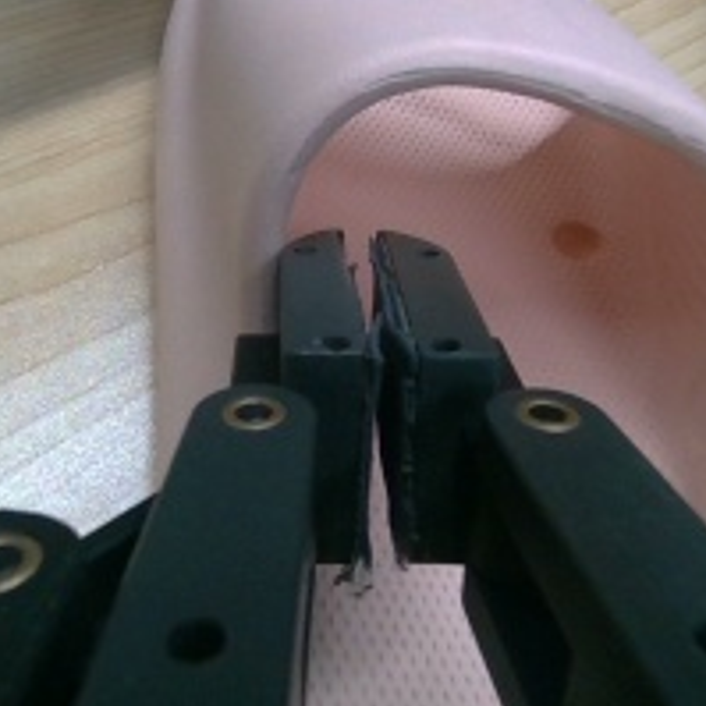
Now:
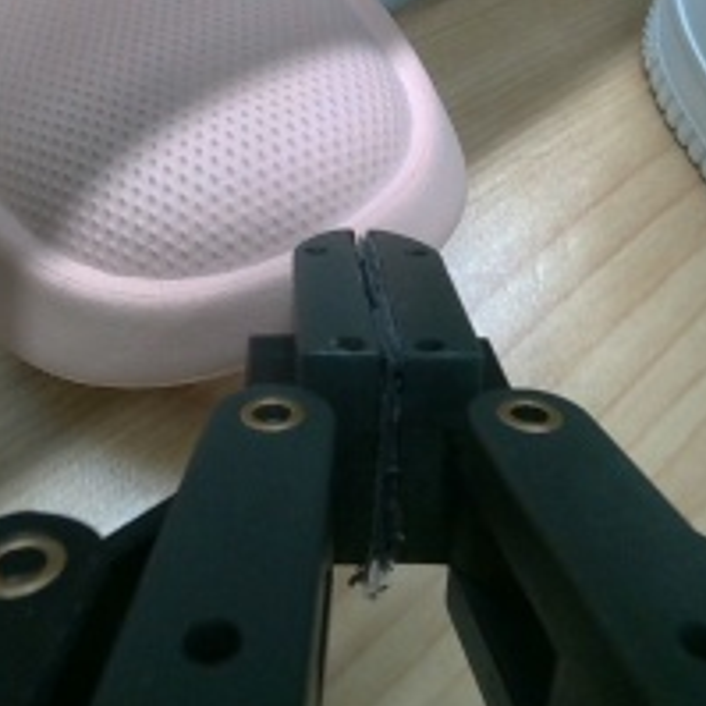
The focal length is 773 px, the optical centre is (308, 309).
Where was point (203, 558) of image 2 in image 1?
on the gripper
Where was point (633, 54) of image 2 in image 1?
out of view
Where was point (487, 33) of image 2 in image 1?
out of view
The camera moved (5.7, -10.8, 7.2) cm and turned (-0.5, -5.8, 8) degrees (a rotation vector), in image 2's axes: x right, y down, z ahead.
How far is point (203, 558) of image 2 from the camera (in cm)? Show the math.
Match in image 1: it moves with the camera, so can't triangulate
Depth by eye ≈ 5.6 cm
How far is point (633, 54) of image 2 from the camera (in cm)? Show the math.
Match in image 1: out of view, so can't triangulate
Depth by eye ≈ 18.8 cm
